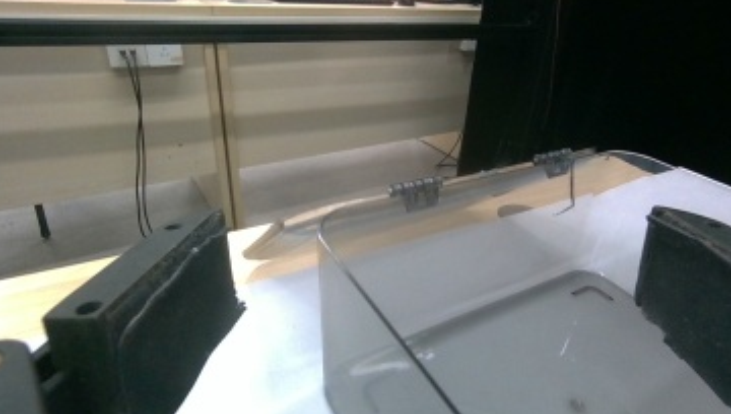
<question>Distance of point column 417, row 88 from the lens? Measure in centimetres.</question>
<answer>Depth: 163.8 centimetres.</answer>
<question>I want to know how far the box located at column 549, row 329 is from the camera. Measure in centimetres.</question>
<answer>The camera is 27.5 centimetres from the box located at column 549, row 329.</answer>
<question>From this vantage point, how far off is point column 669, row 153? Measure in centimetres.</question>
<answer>Estimated at 115.9 centimetres.</answer>
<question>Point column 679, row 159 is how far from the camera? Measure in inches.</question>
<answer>44.9 inches.</answer>
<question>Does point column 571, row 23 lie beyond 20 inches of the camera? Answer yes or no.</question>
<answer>yes</answer>
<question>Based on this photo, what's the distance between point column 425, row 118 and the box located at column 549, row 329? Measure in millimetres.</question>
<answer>I'd say 1515 millimetres.</answer>
